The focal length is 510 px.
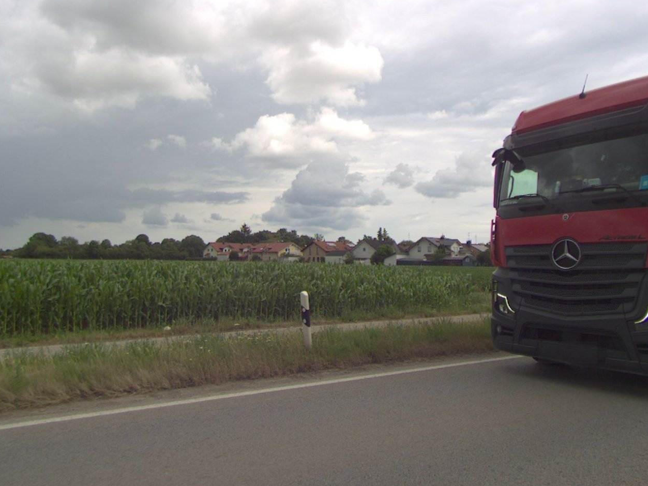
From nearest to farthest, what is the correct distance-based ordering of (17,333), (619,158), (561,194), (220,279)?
(561,194) < (619,158) < (17,333) < (220,279)

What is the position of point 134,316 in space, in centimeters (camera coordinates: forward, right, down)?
(1235, -478, 178)

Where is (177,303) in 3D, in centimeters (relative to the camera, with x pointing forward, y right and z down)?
(1307, -387, 155)

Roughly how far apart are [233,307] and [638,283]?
32.5 feet

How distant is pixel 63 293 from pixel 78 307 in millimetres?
479

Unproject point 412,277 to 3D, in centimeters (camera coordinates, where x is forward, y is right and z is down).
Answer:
(2033, 341, 129)

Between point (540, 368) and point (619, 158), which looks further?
point (619, 158)

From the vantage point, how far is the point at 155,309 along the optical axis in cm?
1411

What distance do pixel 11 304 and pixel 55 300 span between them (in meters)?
0.91

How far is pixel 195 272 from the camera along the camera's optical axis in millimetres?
14435

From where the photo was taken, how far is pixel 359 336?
8129mm

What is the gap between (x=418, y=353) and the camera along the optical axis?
319 inches

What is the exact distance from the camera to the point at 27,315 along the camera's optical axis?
36.3ft

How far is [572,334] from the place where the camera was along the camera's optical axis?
7019 mm

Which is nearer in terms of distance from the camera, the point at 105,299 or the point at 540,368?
the point at 540,368

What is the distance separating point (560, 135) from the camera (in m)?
7.51

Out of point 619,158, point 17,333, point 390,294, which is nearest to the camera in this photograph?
point 619,158

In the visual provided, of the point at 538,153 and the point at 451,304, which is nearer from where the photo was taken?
the point at 538,153

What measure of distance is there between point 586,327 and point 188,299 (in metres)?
9.38

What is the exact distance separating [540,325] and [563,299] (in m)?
0.47

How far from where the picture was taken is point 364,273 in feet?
65.1

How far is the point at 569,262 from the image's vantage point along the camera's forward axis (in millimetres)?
7062

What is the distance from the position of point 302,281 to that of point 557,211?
29.7 feet
